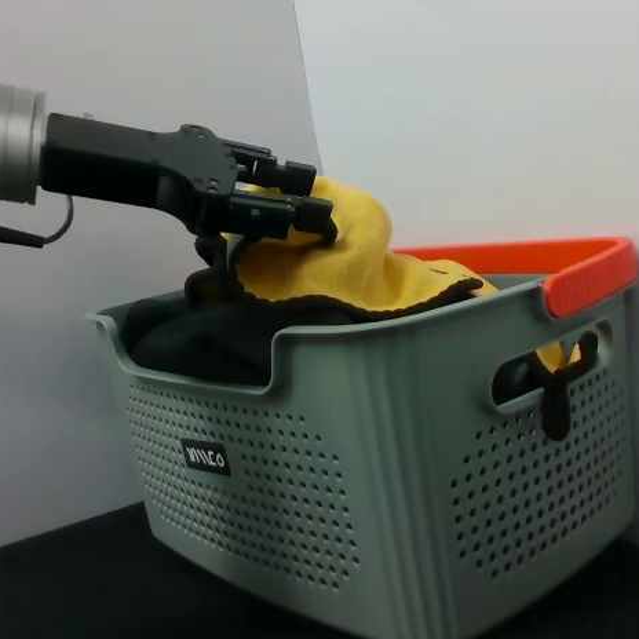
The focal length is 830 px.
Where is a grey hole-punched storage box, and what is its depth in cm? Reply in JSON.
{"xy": [400, 508], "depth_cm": 43.4}
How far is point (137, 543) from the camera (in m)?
0.667
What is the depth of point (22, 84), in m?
0.691
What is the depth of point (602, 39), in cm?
54.3
